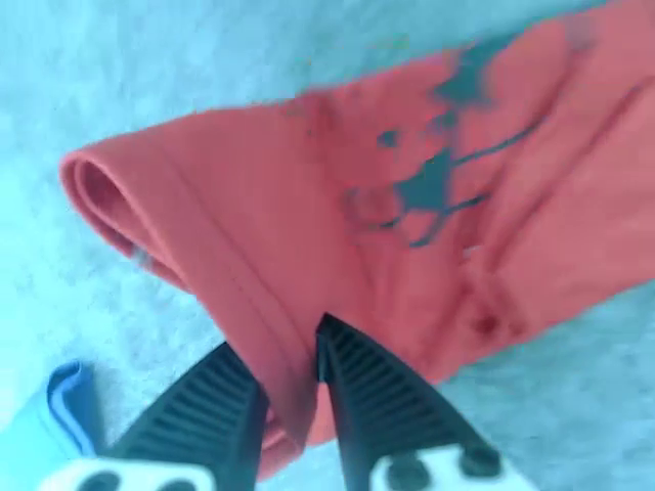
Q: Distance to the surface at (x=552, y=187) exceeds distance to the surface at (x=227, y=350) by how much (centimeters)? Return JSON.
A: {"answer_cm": 8.7}
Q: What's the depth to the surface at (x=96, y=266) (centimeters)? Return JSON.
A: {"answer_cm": 24.0}
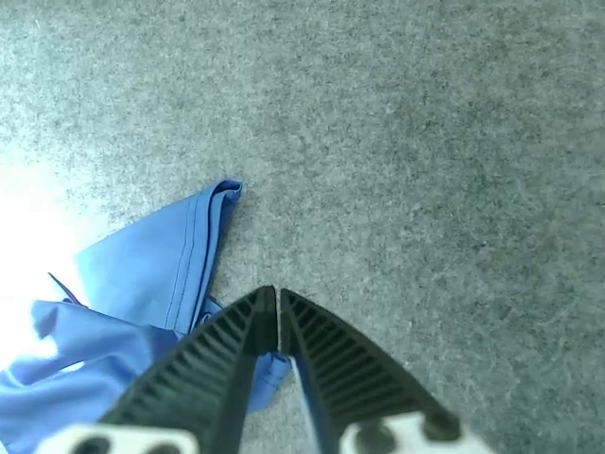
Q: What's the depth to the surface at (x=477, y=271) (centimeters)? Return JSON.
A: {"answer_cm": 27.7}
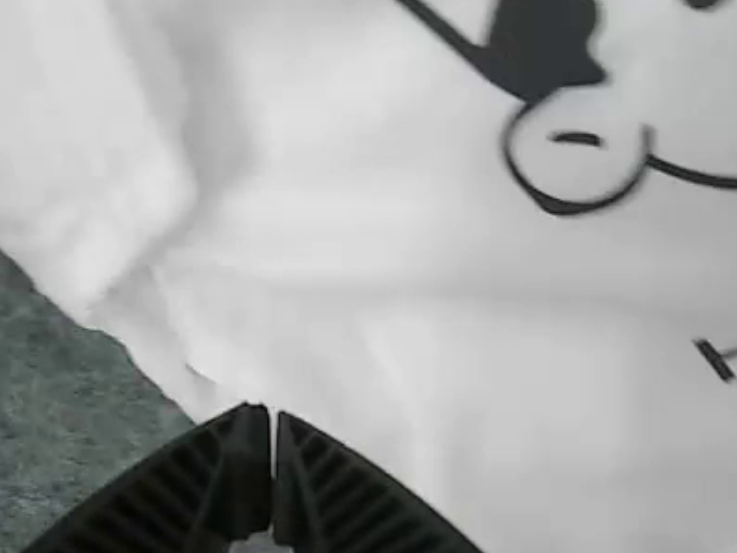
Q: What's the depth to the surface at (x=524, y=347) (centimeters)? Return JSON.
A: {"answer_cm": 20.1}
